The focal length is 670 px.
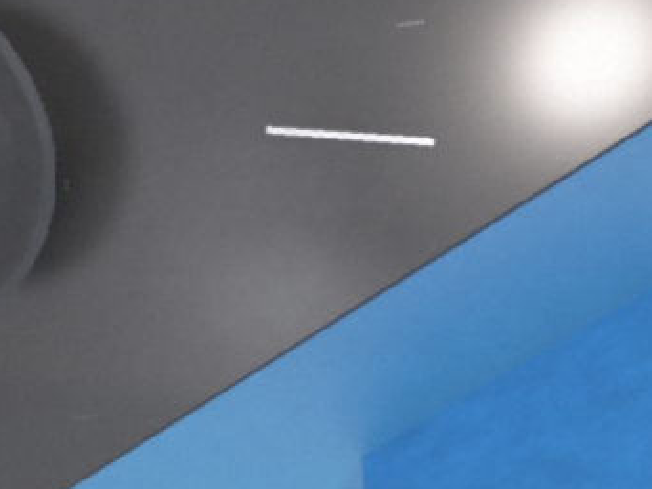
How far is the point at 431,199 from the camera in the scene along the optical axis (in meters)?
0.219

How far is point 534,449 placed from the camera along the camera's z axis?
0.717m

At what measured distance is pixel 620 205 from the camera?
881 mm

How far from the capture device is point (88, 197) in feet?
0.728

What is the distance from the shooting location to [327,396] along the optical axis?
938mm

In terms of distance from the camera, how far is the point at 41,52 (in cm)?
21.5

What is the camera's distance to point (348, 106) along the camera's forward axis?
0.215 metres

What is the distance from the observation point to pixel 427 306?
911mm
